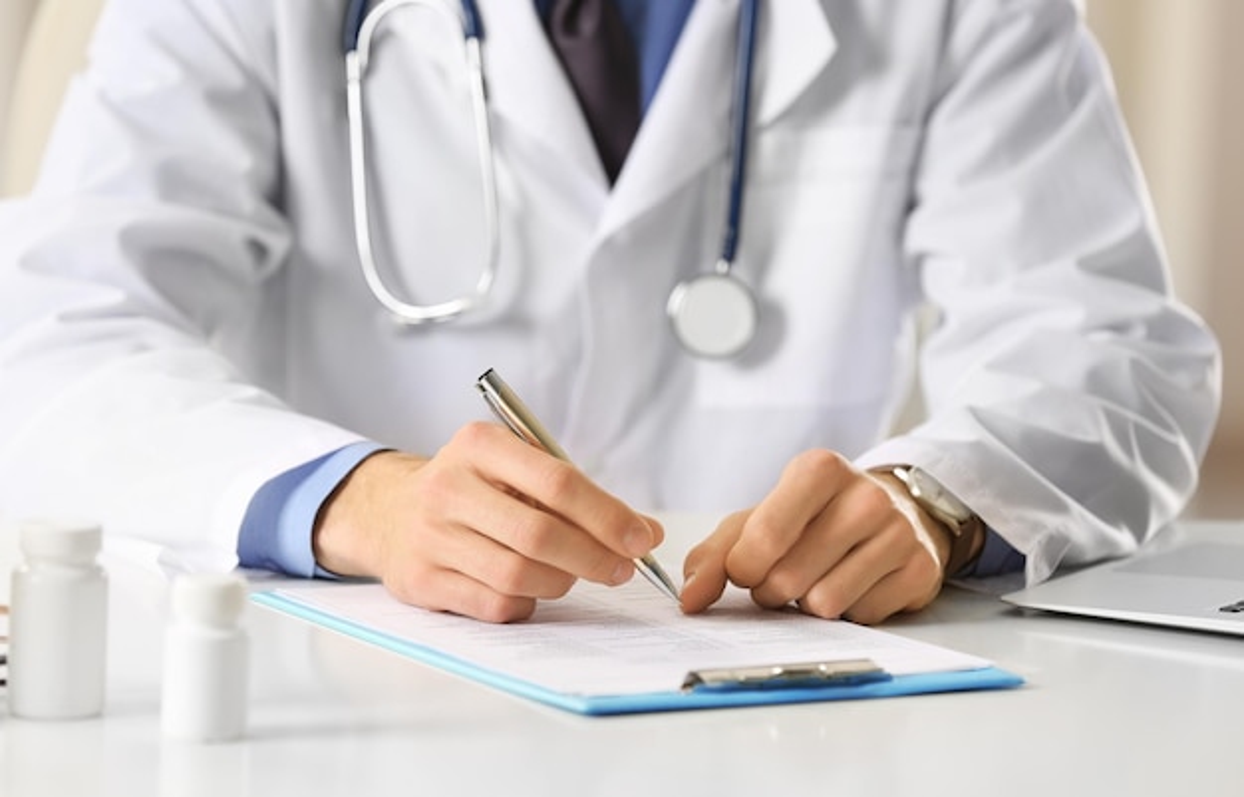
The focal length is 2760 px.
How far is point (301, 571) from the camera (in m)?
1.563
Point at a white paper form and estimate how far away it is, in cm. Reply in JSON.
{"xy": [626, 638], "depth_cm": 133.9}
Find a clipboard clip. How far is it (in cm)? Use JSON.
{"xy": [785, 676], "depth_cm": 123.7}
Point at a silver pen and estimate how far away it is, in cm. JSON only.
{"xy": [545, 442], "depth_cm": 141.1}
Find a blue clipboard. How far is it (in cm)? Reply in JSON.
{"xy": [680, 694], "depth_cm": 121.4}
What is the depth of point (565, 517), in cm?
137.8
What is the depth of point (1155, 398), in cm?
184.7
